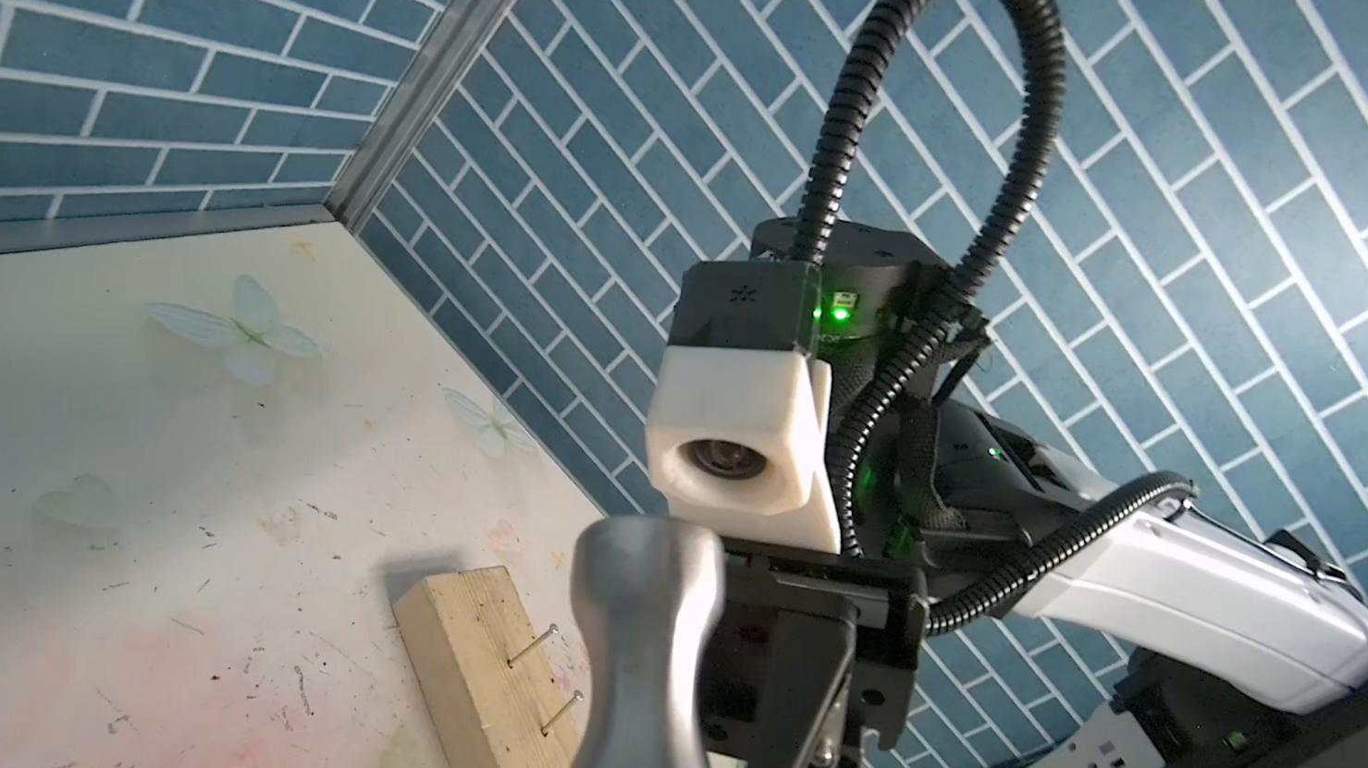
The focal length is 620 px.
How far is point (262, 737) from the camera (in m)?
0.327
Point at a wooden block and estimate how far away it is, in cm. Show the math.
Pixel: (483, 672)
Edge pixels: (439, 737), (571, 689)
Size in pixels = √((571 - 439)² + (737 - 689)²) = 140 px
Physical size ≈ 9.8 cm
Depth = focal length · physical size / size in pixels = 620 · 9.8 / 140 = 43.4 cm
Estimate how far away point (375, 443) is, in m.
0.505
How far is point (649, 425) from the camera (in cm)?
12.2
